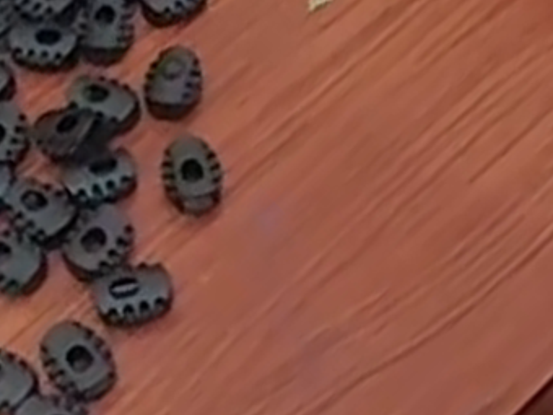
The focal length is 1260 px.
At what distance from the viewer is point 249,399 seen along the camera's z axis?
1.120 feet

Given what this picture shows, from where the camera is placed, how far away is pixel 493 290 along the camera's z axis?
0.356 meters

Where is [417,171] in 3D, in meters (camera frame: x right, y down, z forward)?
(0.041, -0.011, 0.376)

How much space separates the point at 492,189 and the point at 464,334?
1.81 inches

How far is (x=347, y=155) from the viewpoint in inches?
15.08

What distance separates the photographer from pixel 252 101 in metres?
0.395

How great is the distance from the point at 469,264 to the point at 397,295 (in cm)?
2.2

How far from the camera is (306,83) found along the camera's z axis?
1.303 ft

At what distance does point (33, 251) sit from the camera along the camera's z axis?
357 mm

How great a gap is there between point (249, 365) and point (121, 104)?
0.300 feet

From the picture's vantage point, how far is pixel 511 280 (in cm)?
35.6

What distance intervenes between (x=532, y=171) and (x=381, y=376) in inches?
3.09

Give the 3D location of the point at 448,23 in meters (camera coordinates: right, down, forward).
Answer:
(0.054, -0.058, 0.404)

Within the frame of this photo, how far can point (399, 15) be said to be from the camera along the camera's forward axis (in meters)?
0.406

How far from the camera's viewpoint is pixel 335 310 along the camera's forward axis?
0.356 metres

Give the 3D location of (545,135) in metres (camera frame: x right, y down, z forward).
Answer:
(0.079, -0.021, 0.380)
